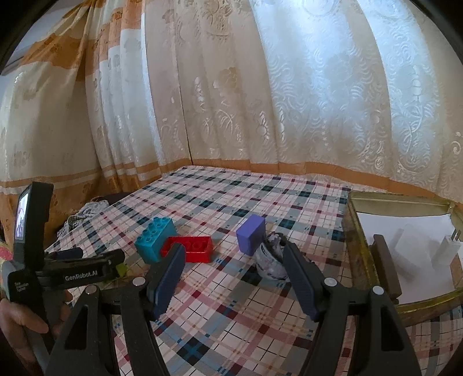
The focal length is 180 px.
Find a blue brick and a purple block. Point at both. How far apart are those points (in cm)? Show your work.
Blue brick: at (148, 244), depth: about 20.1 cm
Purple block: at (251, 232), depth: about 20.2 cm
Offset across the image: about 12.9 cm
Depth offset = 20.2 - 20.1 = 0.1 cm
Distance = sqrt(offset across the image^2 + depth offset^2) = sqrt(12.9^2 + 0.1^2) = 12.9 cm
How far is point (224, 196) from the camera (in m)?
0.37
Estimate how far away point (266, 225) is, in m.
0.27
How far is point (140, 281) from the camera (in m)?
0.07
